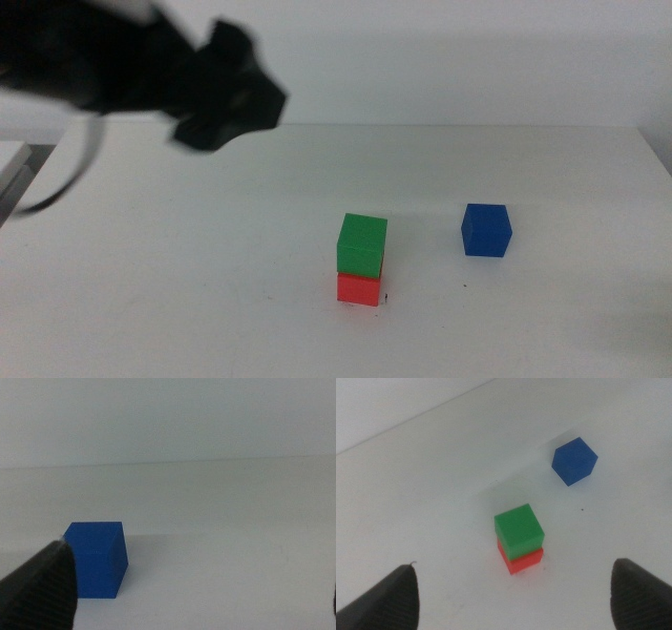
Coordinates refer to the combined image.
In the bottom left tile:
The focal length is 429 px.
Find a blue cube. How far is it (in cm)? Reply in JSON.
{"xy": [97, 559], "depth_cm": 37.3}
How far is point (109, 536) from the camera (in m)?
0.393
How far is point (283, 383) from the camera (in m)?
0.601
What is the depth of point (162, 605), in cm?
37.6
